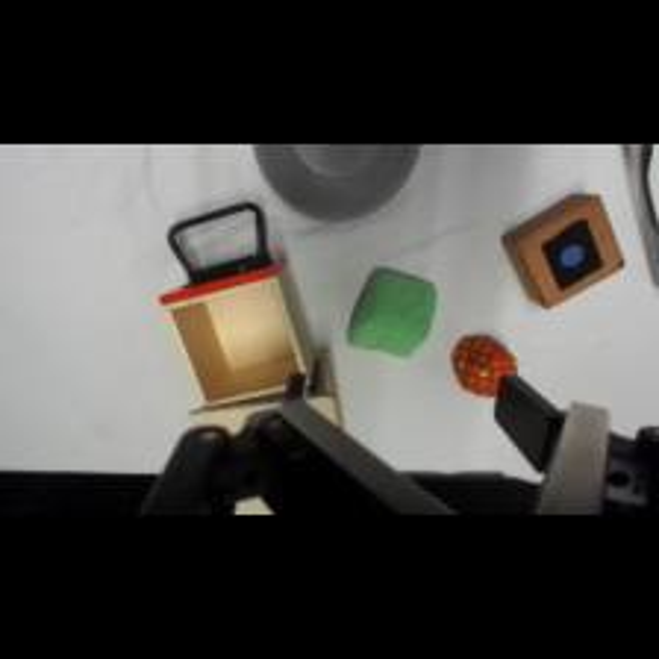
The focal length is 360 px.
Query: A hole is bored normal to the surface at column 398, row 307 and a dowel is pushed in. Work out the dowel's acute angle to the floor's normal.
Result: 33 degrees
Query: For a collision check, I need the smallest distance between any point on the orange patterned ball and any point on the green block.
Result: 59 mm
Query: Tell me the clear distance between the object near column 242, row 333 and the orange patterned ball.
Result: 173 mm
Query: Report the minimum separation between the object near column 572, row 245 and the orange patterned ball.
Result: 60 mm
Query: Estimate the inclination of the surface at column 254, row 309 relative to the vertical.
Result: 90 degrees
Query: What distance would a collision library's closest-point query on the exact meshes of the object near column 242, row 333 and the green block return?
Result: 42 mm
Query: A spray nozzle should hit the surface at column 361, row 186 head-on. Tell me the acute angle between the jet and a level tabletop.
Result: 52 degrees
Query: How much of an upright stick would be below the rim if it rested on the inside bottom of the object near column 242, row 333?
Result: 79 mm
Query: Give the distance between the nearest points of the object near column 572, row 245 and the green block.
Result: 85 mm
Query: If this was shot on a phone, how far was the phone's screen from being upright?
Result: 69 degrees
